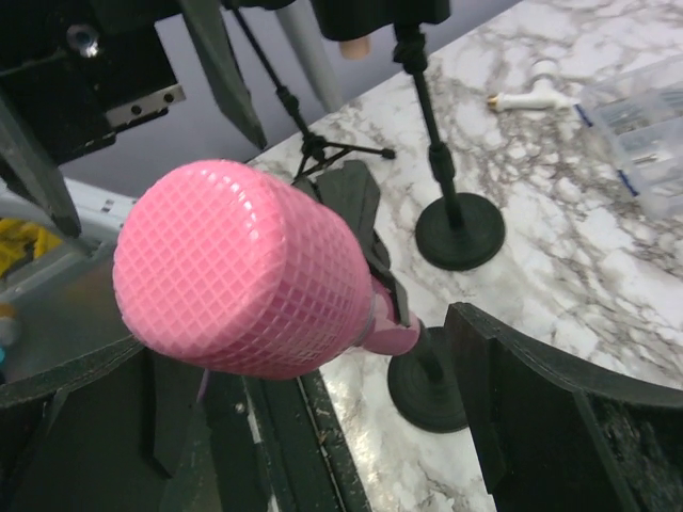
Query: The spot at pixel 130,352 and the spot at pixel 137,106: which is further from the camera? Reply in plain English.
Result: It would be the spot at pixel 137,106.
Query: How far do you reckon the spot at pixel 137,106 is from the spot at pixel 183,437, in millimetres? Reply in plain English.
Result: The distance is about 201 mm.
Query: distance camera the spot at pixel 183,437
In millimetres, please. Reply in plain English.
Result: 124 mm.
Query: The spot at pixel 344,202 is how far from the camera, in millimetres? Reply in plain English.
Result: About 190 mm.
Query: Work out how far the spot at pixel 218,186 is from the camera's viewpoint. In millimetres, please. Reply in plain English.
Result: Roughly 73 mm from the viewpoint.
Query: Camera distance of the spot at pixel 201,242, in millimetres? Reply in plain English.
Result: It's roughly 71 mm from the lens.
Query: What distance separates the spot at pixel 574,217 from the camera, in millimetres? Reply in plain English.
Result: Its depth is about 483 mm.
